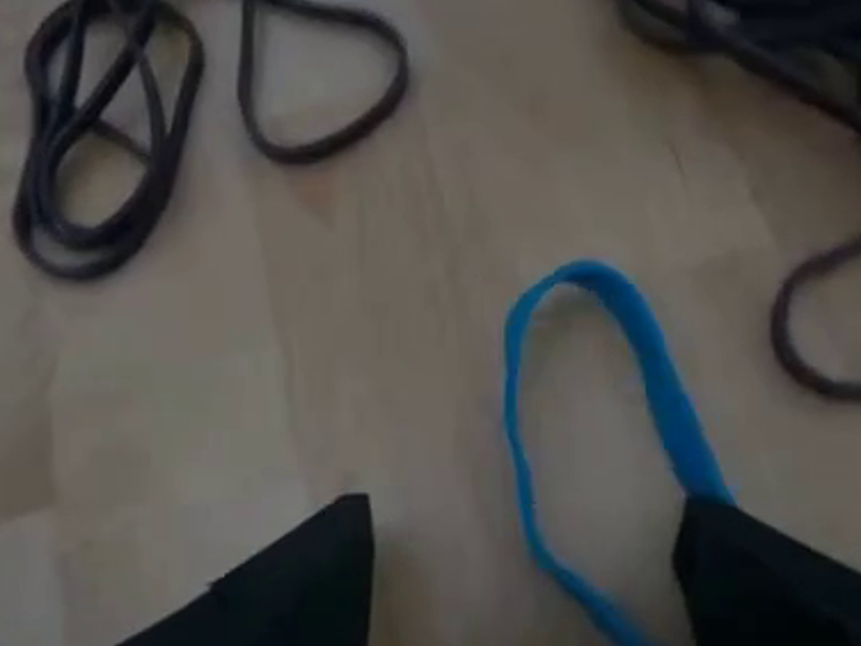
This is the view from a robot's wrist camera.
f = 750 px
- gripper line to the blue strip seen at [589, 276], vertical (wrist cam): Up 3.3 centimetres
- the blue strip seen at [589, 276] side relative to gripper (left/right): Right
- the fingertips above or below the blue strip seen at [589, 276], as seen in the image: Below
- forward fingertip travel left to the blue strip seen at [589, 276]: 2.3 centimetres
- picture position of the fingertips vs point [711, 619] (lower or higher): Higher
